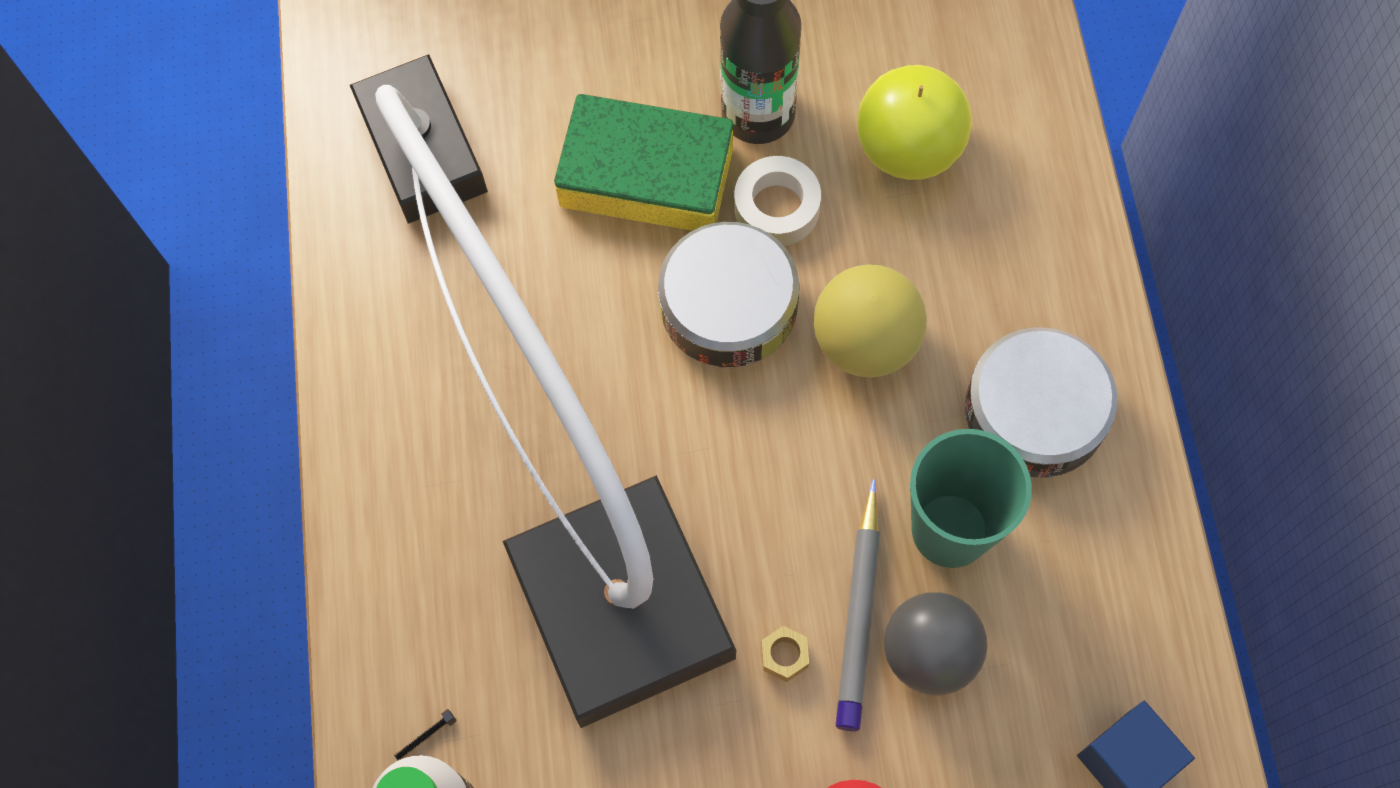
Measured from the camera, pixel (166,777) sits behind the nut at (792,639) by 57.8 cm.
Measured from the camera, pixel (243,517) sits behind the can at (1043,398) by 67.8 cm.
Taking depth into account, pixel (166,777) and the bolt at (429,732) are 69.7 cm apart.
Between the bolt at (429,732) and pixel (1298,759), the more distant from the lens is pixel (1298,759).
